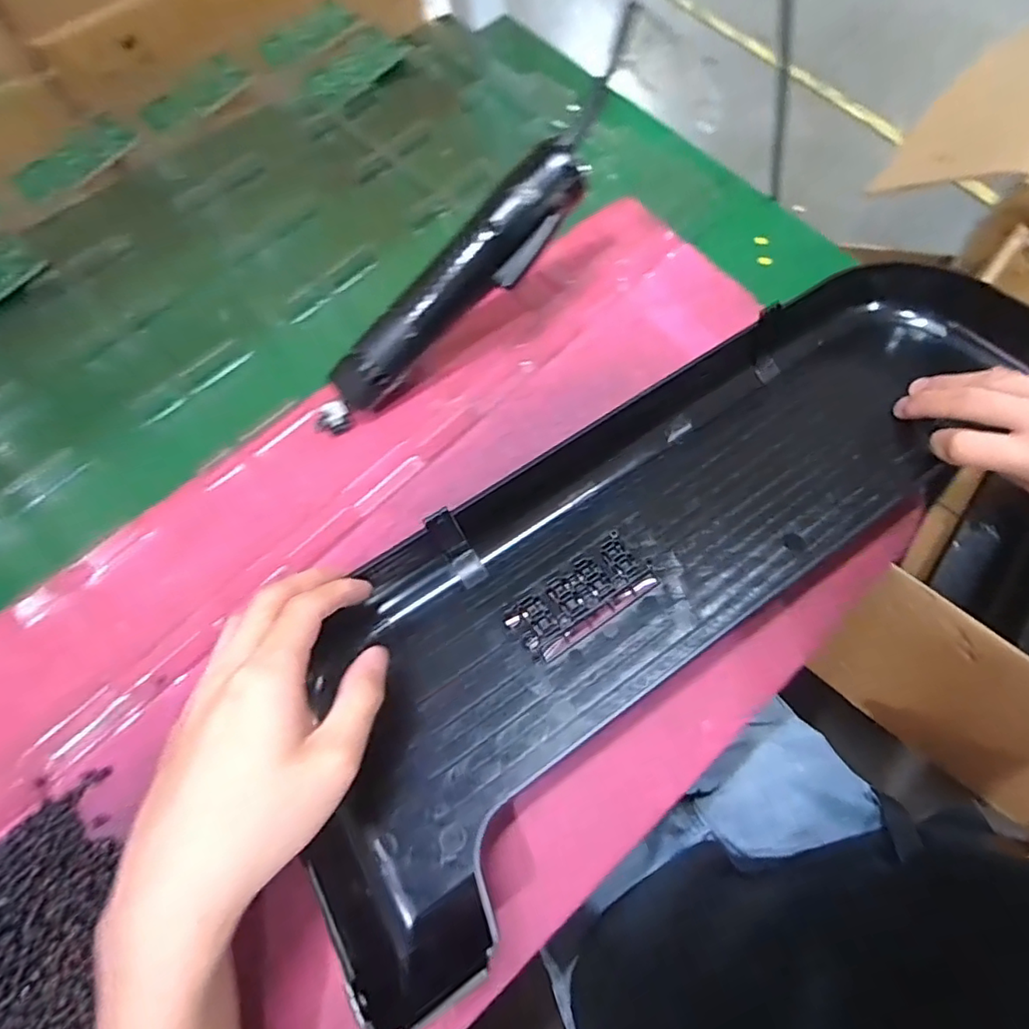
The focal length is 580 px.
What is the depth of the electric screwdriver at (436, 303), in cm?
35.7
